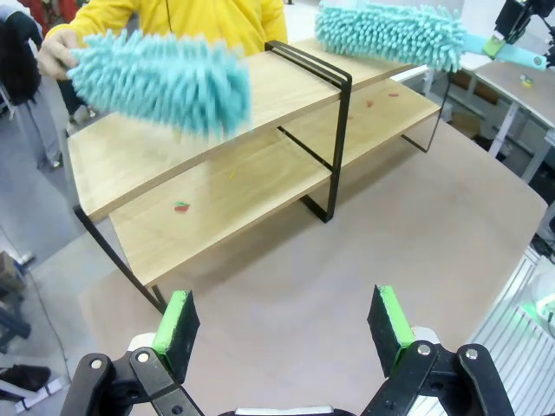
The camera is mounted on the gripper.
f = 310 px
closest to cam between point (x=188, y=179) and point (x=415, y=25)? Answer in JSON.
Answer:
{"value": "point (x=415, y=25)"}
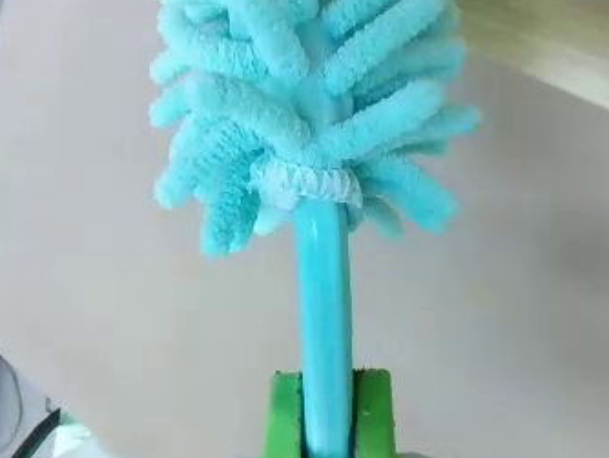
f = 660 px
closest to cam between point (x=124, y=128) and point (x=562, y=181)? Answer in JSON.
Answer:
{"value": "point (x=562, y=181)"}
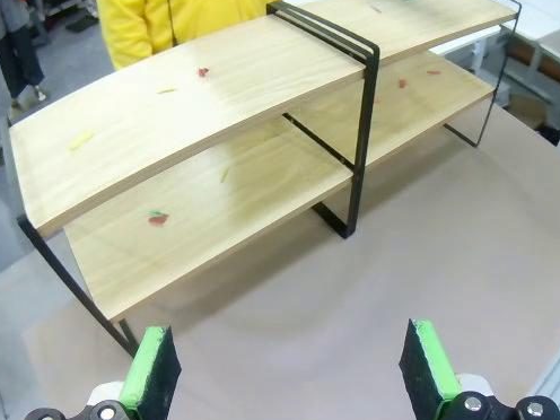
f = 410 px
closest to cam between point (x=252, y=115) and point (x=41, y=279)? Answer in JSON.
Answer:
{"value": "point (x=252, y=115)"}
